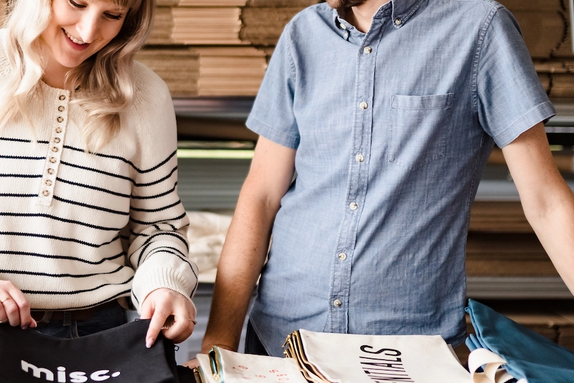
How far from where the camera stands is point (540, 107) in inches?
54.1

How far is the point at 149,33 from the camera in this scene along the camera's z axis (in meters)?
1.36

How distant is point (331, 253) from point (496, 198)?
55.1 inches

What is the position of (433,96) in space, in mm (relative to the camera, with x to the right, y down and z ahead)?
(244, -161, 1412)

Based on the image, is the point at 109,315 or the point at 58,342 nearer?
the point at 58,342

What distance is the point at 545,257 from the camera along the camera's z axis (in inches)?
104

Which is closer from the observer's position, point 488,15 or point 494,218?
point 488,15

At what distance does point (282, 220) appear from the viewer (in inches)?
60.4

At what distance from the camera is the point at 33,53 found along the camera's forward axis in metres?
1.29

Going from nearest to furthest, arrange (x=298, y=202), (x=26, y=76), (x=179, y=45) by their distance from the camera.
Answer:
(x=26, y=76) < (x=298, y=202) < (x=179, y=45)

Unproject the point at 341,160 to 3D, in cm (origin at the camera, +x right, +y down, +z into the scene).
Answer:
(9, -5, 144)

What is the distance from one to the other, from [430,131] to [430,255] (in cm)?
21

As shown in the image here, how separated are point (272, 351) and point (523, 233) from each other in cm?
133

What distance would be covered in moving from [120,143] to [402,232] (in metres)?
0.50

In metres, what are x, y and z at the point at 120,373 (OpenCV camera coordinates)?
(-0.21, 0.23, 1.01)

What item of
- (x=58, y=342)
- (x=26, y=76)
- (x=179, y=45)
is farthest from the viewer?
(x=179, y=45)

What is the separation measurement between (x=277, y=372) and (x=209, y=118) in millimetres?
1841

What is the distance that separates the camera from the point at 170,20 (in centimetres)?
234

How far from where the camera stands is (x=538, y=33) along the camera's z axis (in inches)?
99.5

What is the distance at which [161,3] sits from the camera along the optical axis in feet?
7.61

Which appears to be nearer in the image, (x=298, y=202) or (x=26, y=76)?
(x=26, y=76)

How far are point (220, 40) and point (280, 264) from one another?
1.03 m

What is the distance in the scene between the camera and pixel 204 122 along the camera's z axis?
278 cm
